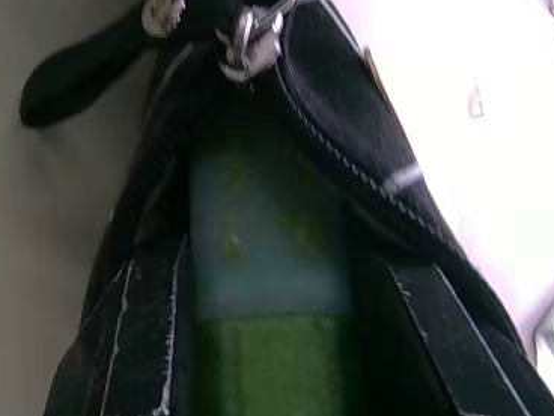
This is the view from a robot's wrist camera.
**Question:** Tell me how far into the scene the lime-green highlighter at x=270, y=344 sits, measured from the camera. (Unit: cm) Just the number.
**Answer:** 7.7

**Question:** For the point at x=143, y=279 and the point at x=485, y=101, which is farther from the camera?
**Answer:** point at x=485, y=101

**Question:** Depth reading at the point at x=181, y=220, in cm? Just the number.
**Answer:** 9.0

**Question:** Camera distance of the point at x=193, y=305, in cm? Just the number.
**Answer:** 7.9

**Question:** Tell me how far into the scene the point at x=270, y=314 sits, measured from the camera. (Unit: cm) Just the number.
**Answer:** 7.8

